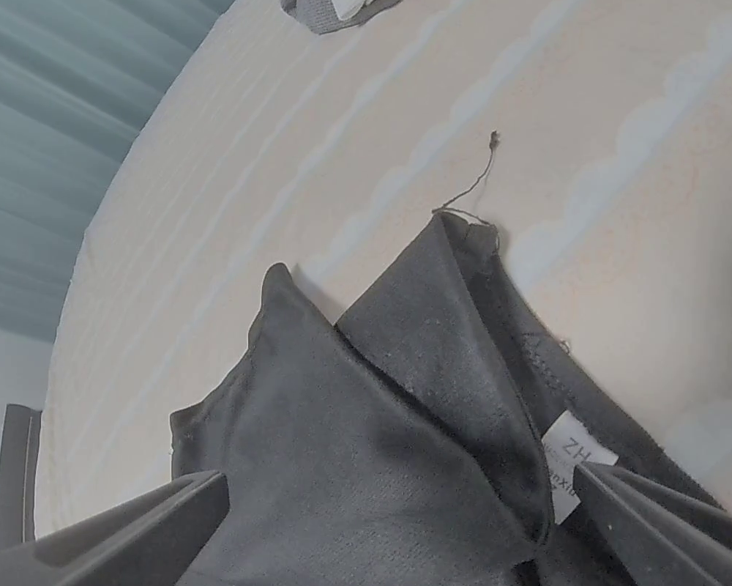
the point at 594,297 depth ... 101 mm
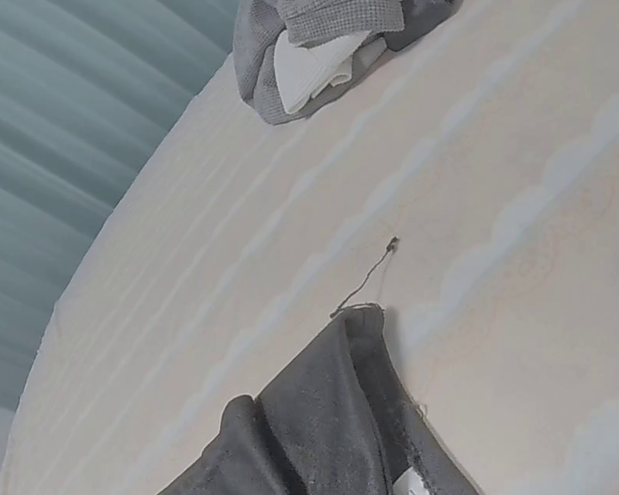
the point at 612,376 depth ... 86 mm
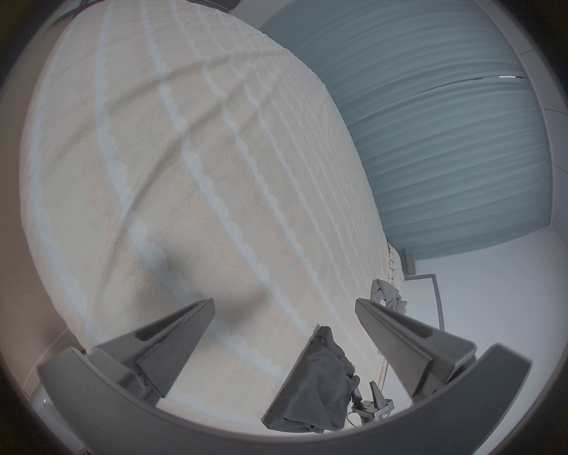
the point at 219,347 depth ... 116 mm
